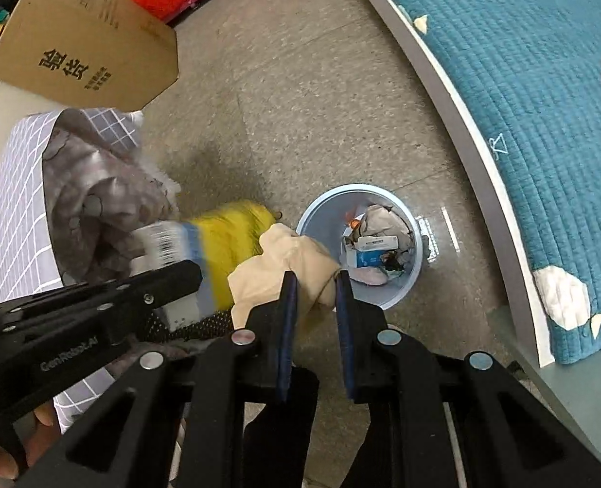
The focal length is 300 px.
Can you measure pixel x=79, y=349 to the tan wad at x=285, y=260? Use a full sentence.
The tan wad at x=285, y=260 lies at a distance from pixel x=79, y=349 of about 90 millimeters.

